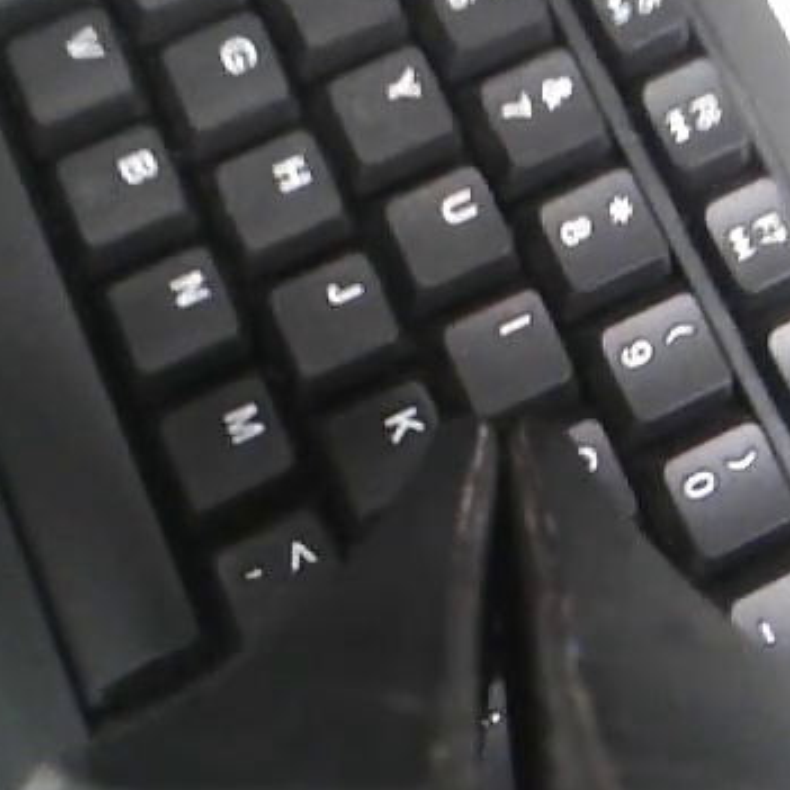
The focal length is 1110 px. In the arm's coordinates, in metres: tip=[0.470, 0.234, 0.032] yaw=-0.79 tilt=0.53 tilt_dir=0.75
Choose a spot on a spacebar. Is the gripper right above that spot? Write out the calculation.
Spacebar: pixel (66, 462)
Where the gripper would land: (491, 540)
Error right in the image ≈ -0.056 m
Error up in the image ≈ 0.009 m
Image right, in the arm's axes = (cos(yaw), sin(yaw)) = (cos(-0.79), sin(-0.79)) = (0.704, -0.710)
Image up, in the arm's axes = (-sin(yaw), cos(yaw)) = (0.710, 0.704)
Move = error right * image right + error up * image up = -0.056 * (0.704, -0.710) + 0.009 * (0.710, 0.704) = (-0.033, 0.046) m
Goal = tip + move = (0.470, 0.234) + (-0.033, 0.046) = (0.437, 0.280) m
Distance to move = sqrt((-0.033)^2 + 0.046^2) = 0.057 m
Lined up (within 0.02 m)? 0.057 >= 0.02, so no
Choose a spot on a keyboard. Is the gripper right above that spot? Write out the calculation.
Keyboard: pixel (255, 113)
Where the gripper would land: (491, 540)
Error right in the image ≈ -0.034 m
Error up in the image ≈ 0.056 m
Image right, in the arm's axes = (cos(yaw), sin(yaw)) = (cos(-0.79), sin(-0.79)) = (0.704, -0.710)
Image up, in the arm's axes = (-sin(yaw), cos(yaw)) = (0.710, 0.704)
Move = error right * image right + error up * image up = -0.034 * (0.704, -0.710) + 0.056 * (0.710, 0.704) = (0.016, 0.064) m
Goal = tip + move = (0.470, 0.234) + (0.016, 0.064) = (0.486, 0.298) m
Distance to move = sqrt(0.016^2 + 0.064^2) = 0.066 m
Lined up (within 0.02 m)? 0.066 >= 0.02, so no
